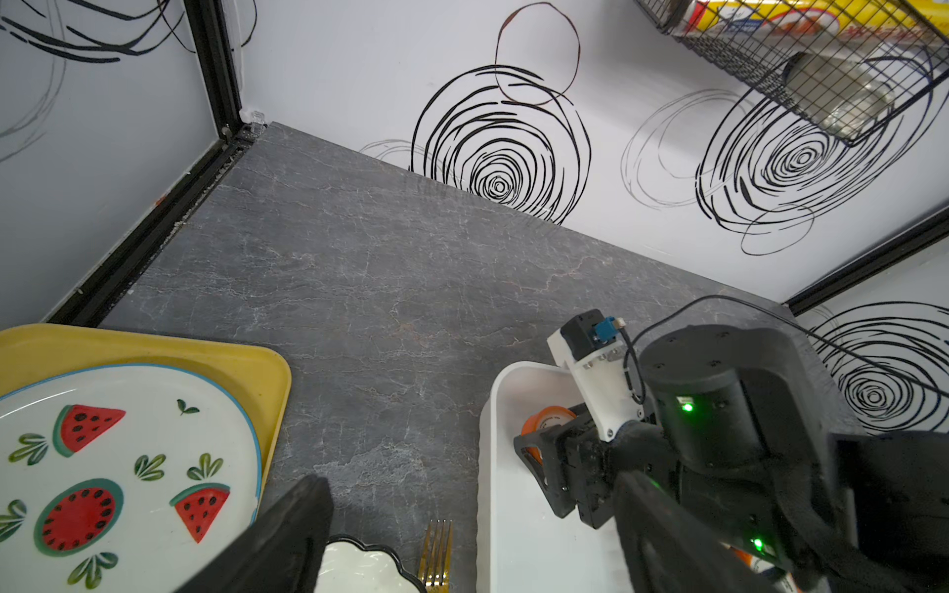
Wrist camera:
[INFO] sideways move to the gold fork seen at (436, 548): left by 3 cm
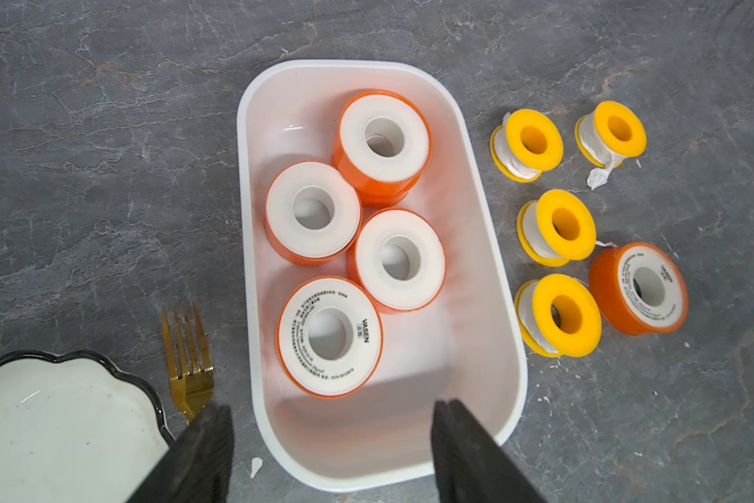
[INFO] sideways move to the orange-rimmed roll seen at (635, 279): right by 27 cm
